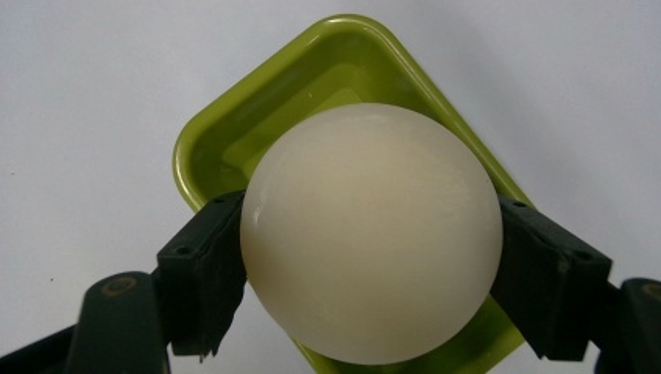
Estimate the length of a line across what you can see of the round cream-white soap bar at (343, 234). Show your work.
Real size ≈ 6.2 cm
Edge pixels: (242, 234), (501, 234)
Size in the image = 501 - 242 = 259 px
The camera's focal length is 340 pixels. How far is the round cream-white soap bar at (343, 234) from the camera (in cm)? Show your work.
Depth = focal length * real size / size in the image = 340 * 6.2 / 259 = 8.1 cm
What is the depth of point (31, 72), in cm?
15.5
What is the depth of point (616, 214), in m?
0.146
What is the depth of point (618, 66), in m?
0.149
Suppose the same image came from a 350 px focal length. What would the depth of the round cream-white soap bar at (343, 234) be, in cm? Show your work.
Depth = focal length * real size / size in the image = 350 * 6.2 / 259 = 8.4 cm
